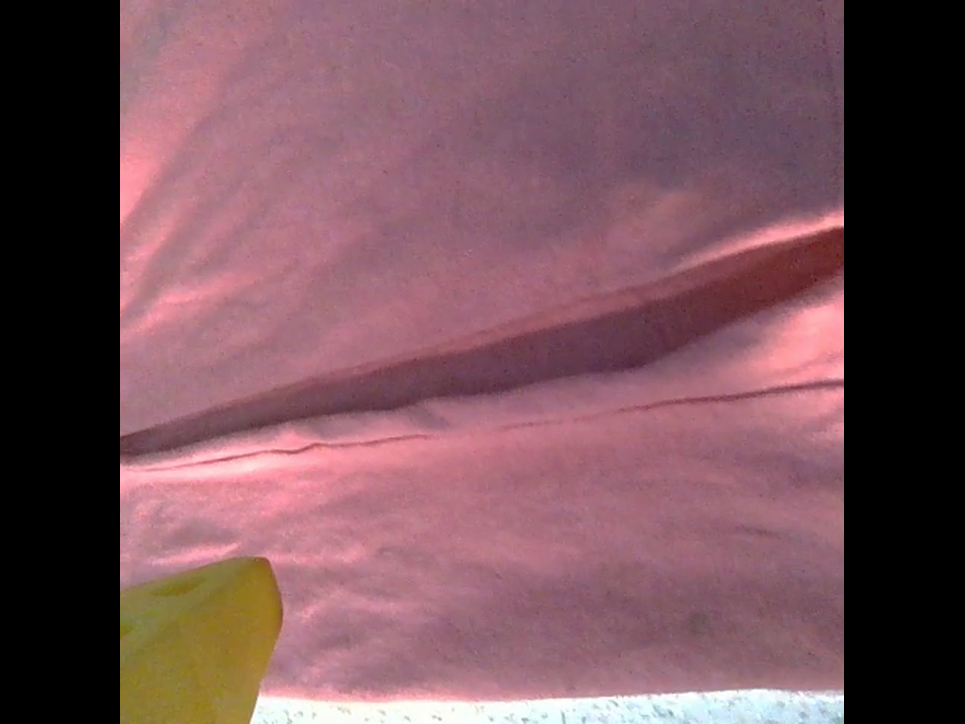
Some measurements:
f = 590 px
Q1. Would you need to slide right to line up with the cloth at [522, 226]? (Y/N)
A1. N

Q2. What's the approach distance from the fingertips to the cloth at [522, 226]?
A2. Still 9.6 cm.

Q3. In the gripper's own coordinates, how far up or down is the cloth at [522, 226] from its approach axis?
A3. That's 3.5 cm up, gripper frame.

